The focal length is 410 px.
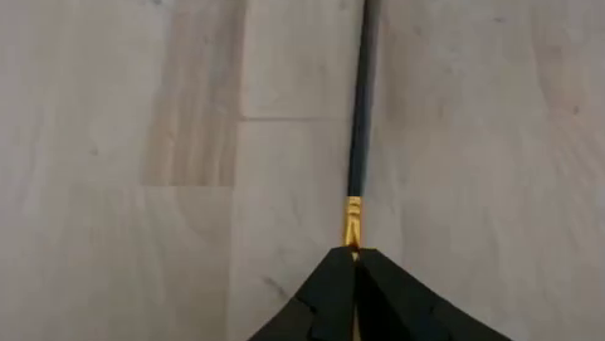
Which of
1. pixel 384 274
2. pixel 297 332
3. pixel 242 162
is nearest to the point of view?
pixel 297 332

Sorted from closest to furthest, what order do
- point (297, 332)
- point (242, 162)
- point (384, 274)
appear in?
point (297, 332), point (384, 274), point (242, 162)

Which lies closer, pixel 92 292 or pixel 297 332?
pixel 297 332

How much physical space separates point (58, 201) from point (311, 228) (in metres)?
0.066

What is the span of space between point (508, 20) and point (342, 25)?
0.162 feet

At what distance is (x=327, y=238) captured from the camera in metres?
0.099

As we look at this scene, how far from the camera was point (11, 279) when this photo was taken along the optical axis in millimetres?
100

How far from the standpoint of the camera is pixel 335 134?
0.109 m

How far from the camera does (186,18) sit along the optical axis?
0.126 m

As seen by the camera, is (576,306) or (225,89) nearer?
(576,306)

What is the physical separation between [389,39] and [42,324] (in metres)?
0.118

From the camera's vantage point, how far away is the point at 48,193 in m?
0.108

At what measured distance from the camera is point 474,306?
3.58 inches

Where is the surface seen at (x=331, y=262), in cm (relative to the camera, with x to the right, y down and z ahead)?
(0.7, 2.1, 9.4)

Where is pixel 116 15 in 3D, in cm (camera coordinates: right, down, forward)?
(-5.7, -4.7, 12.7)

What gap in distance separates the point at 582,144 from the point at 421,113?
0.043 m

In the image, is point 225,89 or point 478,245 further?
point 225,89

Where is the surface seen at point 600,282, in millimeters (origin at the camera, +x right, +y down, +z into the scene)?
(71, 27, 94)

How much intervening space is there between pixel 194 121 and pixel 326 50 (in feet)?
0.140

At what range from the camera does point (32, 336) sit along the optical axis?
3.73 inches

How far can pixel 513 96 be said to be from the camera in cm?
11.3

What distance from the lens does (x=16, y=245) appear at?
103 millimetres

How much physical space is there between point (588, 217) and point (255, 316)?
86 millimetres
